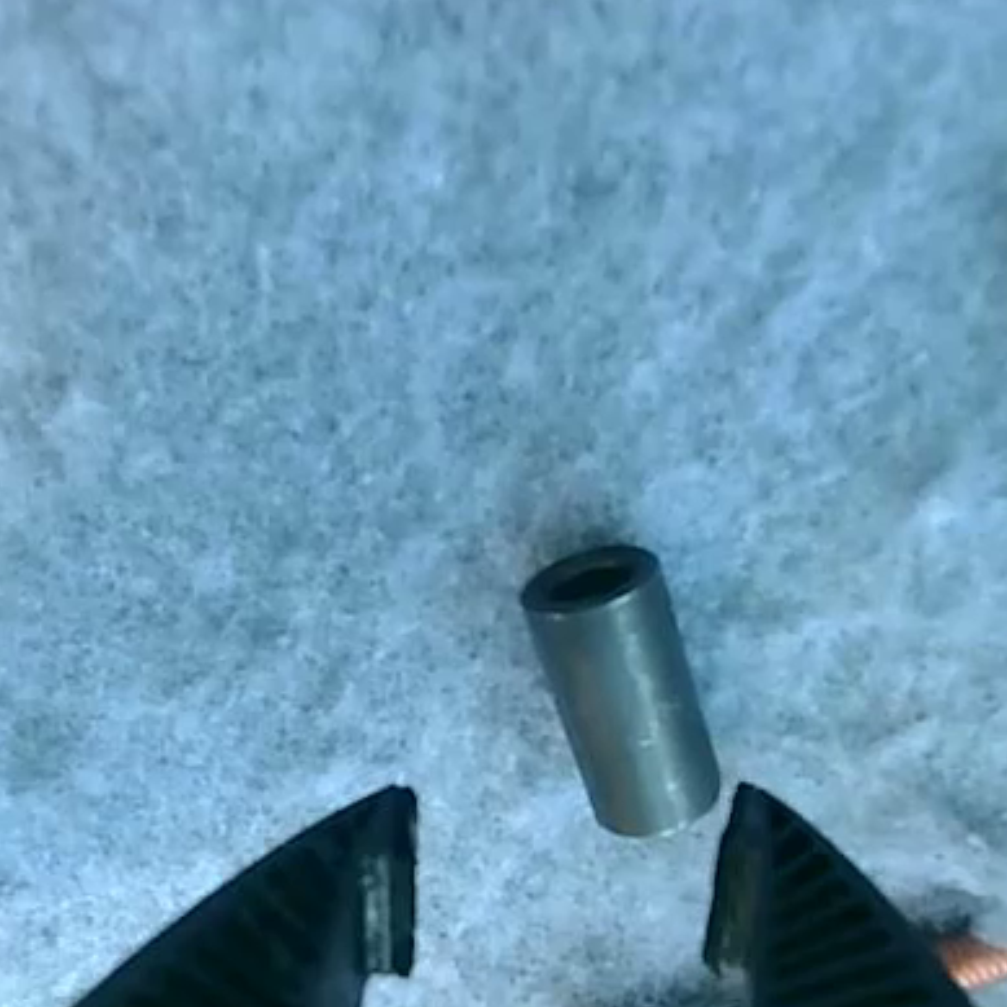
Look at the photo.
width of the sleeve in scene (millimeters):
17
length estimate for the sleeve (millimeters):
38
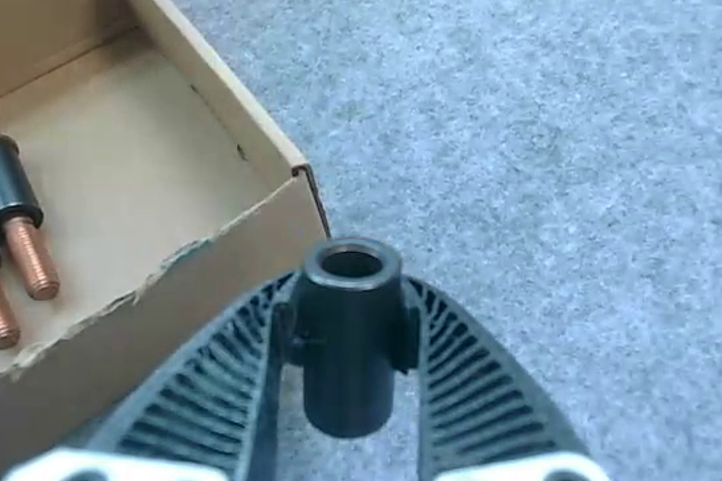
width of the black cylindrical sleeve in scene (millimeters):
18
length estimate for the black cylindrical sleeve (millimeters):
41
